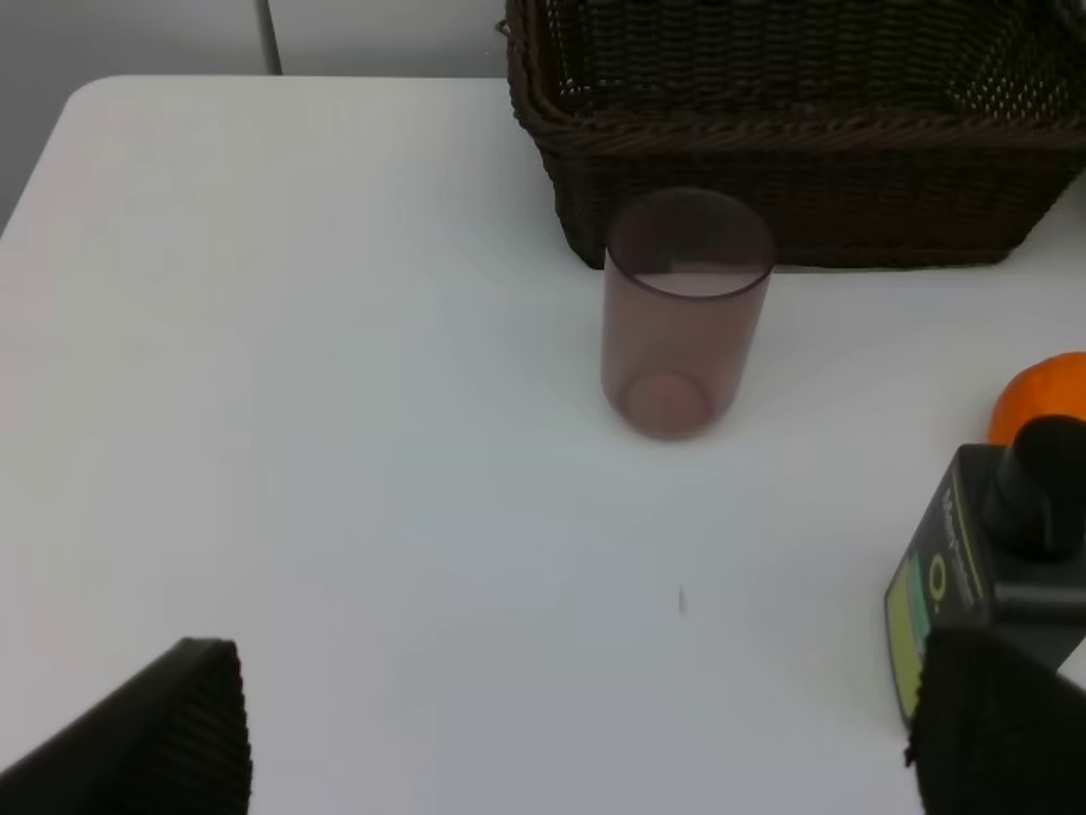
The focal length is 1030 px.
Q: Measure how far the dark basket located at (798, 153) and the cup located at (682, 313) are from each other. Roughly is fine. Reply in plain English.
A: I get 12 cm.
Q: Report the point-to-point distance between the orange located at (1044, 399) and the pump bottle located at (993, 579). Roughly is fine. Reply in plain English.
A: About 16 cm, straight-line.
Q: what length is the cup
Roughly is fine. Reply in plain English.
A: About 11 cm.
Q: In the real world, how wide is the cup? Roughly is fine. Reply in plain English.
A: It measures about 6 cm.
